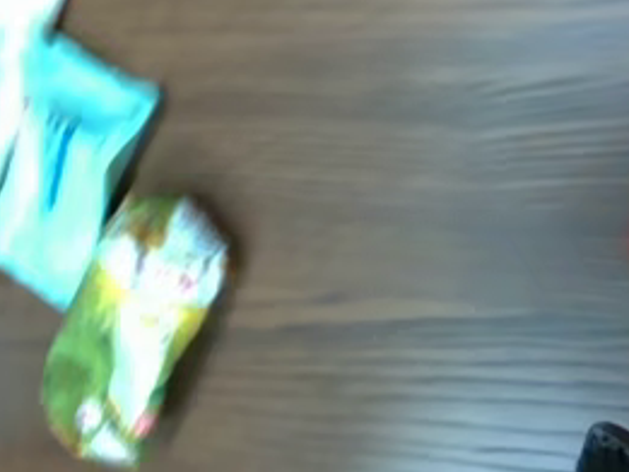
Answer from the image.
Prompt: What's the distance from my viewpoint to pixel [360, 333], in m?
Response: 0.358 m.

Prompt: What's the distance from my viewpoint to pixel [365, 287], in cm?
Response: 35.1 cm.

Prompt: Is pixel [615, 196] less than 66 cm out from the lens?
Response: Yep.

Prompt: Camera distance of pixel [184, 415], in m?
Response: 0.408 m.

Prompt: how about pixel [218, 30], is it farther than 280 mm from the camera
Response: Yep.

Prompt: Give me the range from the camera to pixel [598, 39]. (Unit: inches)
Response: 11.5 in.

